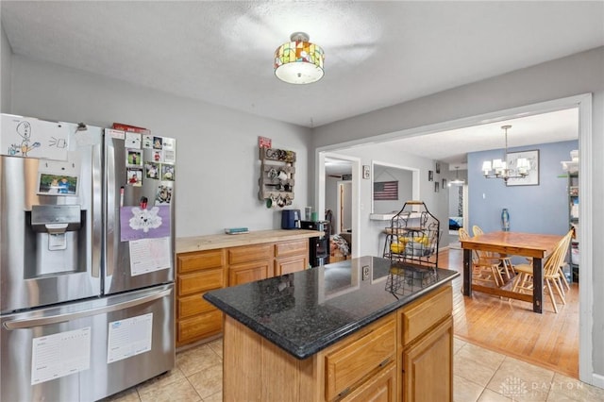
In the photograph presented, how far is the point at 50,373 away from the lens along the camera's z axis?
1573 millimetres

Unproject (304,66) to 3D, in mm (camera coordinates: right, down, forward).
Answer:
(14, -818, 1665)

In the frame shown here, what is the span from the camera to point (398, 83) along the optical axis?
254 cm

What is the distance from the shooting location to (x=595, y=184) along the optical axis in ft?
6.42

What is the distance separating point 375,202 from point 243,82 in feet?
18.9

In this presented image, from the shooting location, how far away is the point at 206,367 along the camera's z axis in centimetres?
221

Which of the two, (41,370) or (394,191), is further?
(394,191)

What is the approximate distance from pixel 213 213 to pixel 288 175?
112 cm

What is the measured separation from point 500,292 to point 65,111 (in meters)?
5.05

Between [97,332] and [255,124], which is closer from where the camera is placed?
[97,332]

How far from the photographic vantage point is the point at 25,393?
152 centimetres

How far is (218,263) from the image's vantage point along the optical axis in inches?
99.9

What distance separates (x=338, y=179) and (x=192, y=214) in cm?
667

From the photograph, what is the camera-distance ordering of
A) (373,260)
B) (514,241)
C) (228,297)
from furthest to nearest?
(514,241) → (373,260) → (228,297)

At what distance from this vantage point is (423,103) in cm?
285

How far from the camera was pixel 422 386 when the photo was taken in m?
1.30

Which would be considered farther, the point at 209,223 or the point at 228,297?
the point at 209,223

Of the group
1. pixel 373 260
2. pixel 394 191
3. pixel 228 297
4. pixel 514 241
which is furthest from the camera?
pixel 394 191

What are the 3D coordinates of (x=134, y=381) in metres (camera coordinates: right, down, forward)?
(-1.15, 1.24, 1.88)

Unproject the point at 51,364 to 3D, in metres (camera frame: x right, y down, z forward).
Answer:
(-1.44, 0.94, 1.57)

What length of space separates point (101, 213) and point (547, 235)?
603 cm

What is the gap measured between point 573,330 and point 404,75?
303cm

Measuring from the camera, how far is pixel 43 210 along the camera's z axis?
5.00 ft
